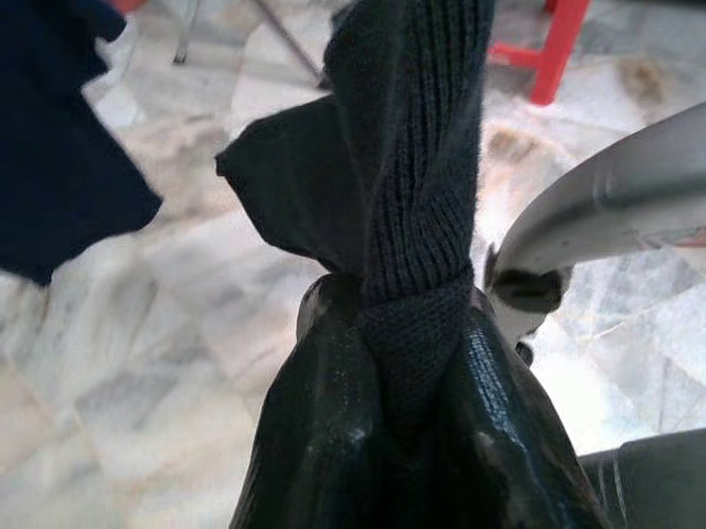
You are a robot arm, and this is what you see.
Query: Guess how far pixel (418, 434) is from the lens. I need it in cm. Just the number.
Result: 6.3
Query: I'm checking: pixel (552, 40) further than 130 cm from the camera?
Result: no
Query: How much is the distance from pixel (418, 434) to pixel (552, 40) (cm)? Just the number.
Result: 109.5
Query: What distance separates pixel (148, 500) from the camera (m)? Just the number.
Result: 0.792
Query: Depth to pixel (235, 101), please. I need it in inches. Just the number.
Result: 43.9
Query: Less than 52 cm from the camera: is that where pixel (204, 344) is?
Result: no
